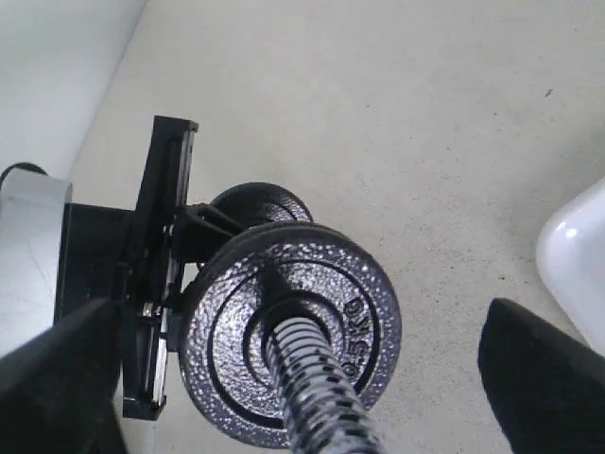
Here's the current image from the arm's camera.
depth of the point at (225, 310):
152 millimetres
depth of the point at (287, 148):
445 millimetres
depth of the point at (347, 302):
161 millimetres
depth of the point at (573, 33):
286 millimetres
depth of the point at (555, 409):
90 millimetres
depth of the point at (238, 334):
154 millimetres
